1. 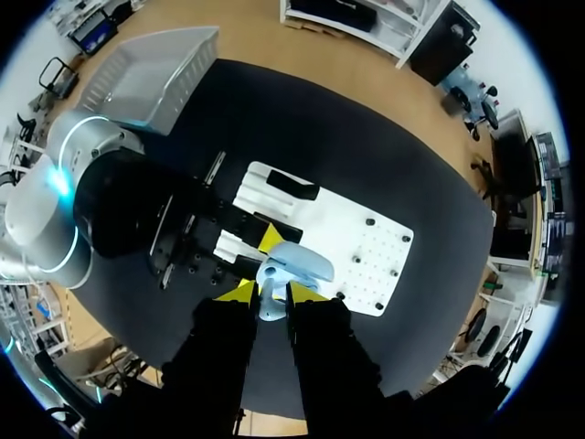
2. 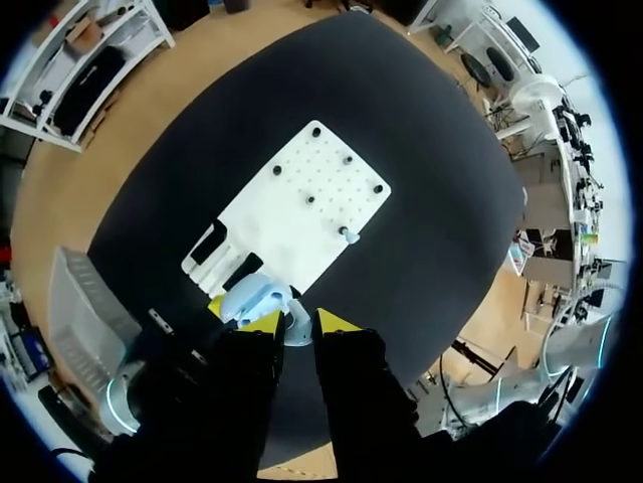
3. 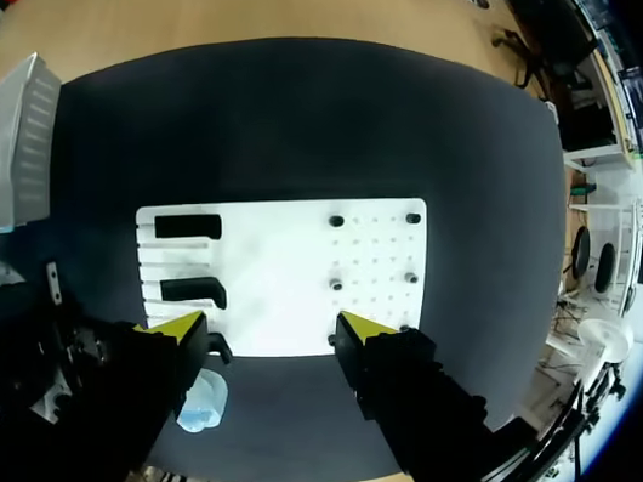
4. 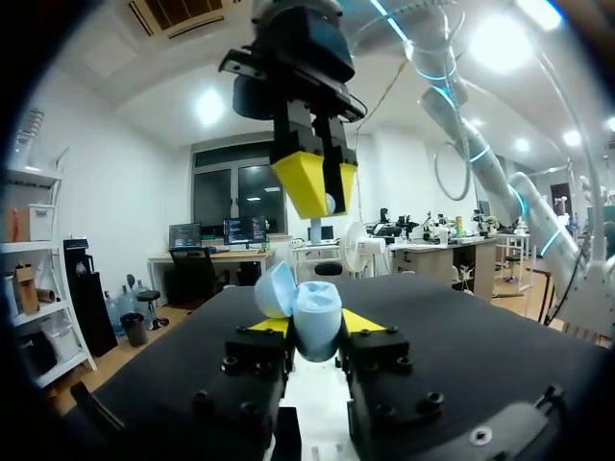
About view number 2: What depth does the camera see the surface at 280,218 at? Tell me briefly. Close to 28.4 cm.
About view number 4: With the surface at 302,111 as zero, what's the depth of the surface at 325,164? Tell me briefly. Depth difference is 2.5 cm.
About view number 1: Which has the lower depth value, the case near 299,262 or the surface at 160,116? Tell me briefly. The closer one is the case near 299,262.
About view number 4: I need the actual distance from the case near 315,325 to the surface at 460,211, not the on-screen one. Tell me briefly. Roughly 345.4 cm.
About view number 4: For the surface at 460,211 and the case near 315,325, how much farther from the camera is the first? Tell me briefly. The surface at 460,211 is farther by 253.5 cm.
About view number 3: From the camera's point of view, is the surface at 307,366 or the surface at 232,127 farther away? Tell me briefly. It's the surface at 307,366.
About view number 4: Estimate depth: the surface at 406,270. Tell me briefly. 153.0 cm, roughly.
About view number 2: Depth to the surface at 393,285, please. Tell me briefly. The surface at 393,285 sits about 30.6 cm away.
